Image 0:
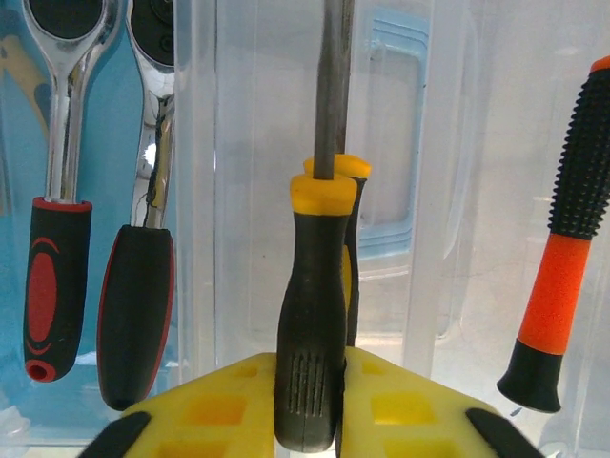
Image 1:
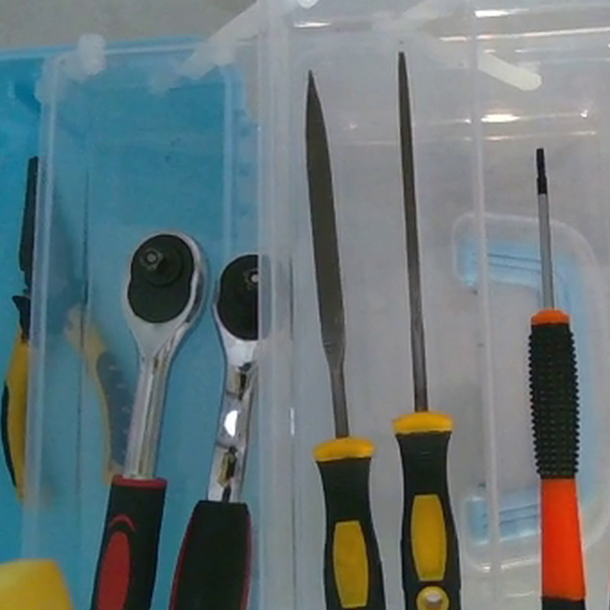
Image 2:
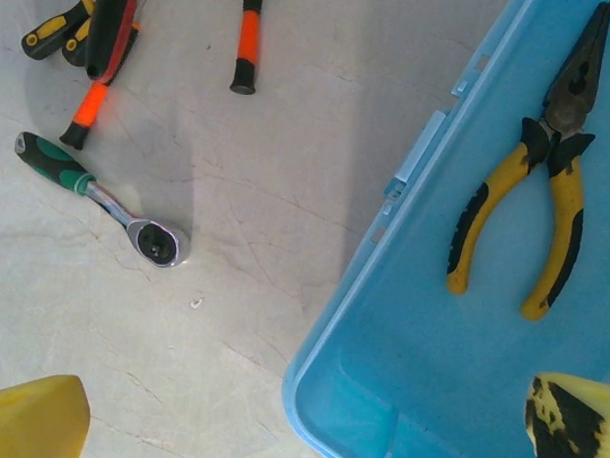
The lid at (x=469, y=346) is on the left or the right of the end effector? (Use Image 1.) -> Easy: right.
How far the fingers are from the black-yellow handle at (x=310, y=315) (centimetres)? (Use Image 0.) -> 2.7 centimetres away.
